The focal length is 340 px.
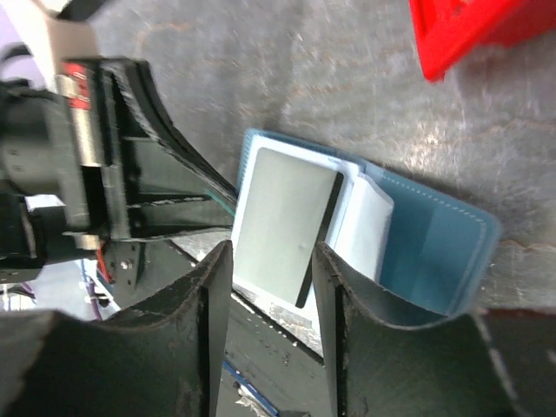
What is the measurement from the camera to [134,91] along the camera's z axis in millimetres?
172

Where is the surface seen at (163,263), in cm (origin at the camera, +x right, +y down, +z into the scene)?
(-10.7, 5.1, 32.3)

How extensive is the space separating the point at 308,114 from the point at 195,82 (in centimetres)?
11.5

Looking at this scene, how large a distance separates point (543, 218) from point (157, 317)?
0.150 metres

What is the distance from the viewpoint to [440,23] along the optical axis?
113 mm

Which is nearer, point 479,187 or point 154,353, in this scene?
point 154,353

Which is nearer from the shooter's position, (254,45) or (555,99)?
(555,99)

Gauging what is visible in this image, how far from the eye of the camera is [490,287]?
0.495ft

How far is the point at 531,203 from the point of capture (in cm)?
13.9

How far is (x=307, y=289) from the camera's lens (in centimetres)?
19.8

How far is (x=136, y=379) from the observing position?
0.055 metres

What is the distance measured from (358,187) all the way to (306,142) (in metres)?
0.051

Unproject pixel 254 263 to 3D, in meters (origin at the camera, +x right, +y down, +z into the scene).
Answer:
(-0.014, 0.034, 0.213)

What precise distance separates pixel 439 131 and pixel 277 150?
0.272 feet

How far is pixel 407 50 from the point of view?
0.539 ft

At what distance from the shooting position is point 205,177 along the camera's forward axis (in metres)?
0.205

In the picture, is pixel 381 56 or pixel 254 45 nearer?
pixel 381 56

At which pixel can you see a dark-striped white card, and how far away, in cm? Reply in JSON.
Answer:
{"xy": [280, 224], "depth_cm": 19.9}
